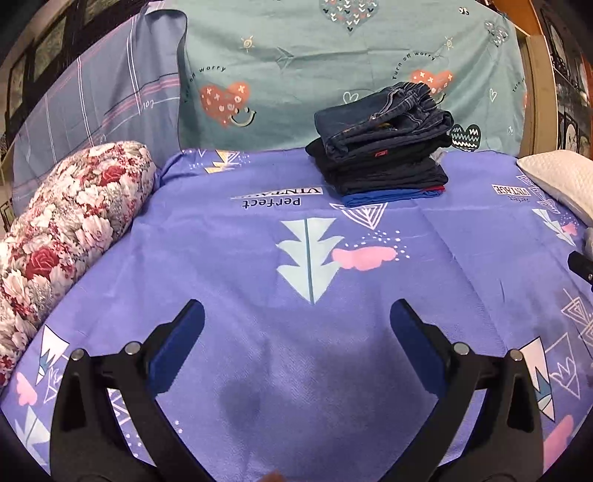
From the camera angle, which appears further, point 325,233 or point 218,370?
point 325,233

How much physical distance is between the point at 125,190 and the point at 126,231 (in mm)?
97

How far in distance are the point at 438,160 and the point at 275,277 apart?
1.172 feet

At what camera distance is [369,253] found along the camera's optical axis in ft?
0.96

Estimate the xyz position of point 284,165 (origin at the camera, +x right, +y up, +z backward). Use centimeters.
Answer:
(-2.8, 16.8, -53.1)

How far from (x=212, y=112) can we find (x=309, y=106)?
0.27m

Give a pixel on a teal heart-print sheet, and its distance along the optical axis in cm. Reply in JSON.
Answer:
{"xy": [334, 56], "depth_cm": 45.1}

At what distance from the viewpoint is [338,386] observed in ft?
0.50

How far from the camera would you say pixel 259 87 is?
500mm

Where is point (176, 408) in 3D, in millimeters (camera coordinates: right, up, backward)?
(-103, -148, -134)

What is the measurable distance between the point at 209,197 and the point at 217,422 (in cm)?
41.0

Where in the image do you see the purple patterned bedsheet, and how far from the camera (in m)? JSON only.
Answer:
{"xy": [259, 267], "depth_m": 0.290}

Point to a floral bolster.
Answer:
(63,237)

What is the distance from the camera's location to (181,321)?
0.08m

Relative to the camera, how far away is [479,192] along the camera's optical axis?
0.39m

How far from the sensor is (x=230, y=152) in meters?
0.59

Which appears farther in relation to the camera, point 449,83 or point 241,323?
point 449,83

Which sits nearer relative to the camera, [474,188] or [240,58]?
[474,188]

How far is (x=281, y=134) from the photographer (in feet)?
1.91

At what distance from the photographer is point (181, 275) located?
28.6 cm
